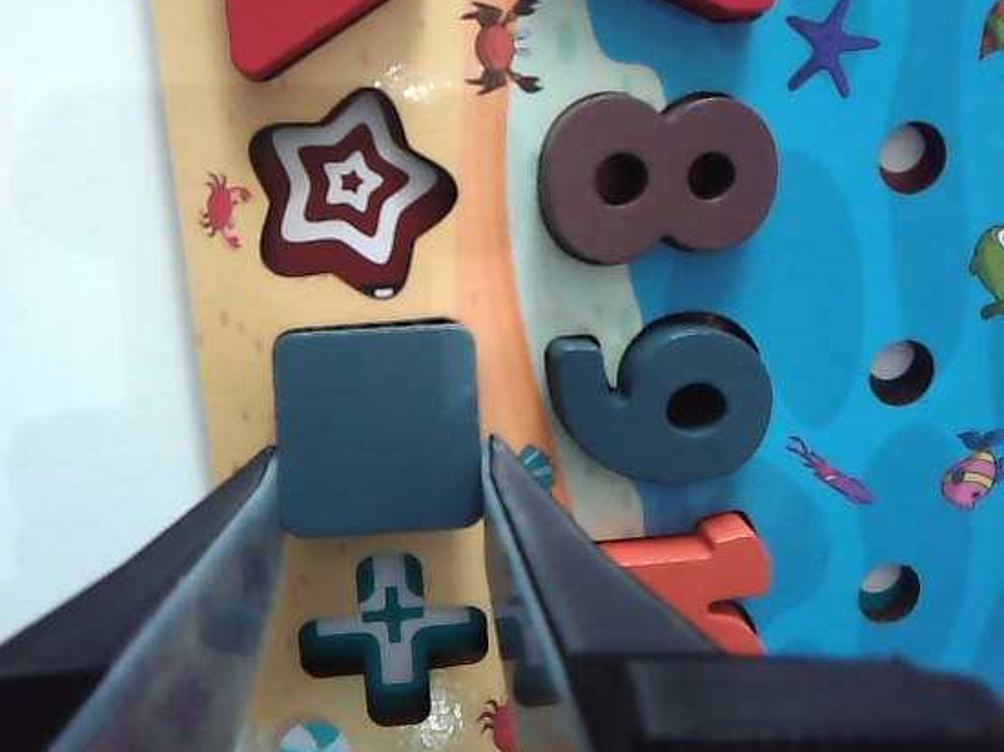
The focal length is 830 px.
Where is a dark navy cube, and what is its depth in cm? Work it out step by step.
Pixel: (378, 399)
Edges: (372, 327), (383, 530)
Apparent span = √((383 - 372)² + (530 - 327)²) = 203 px
True span ≈ 2.8 cm
Depth = focal length × true span / apparent span = 830 × 2.8 / 203 = 11.4 cm
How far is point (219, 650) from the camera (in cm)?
8.8
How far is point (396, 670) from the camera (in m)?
0.160
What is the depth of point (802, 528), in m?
0.156
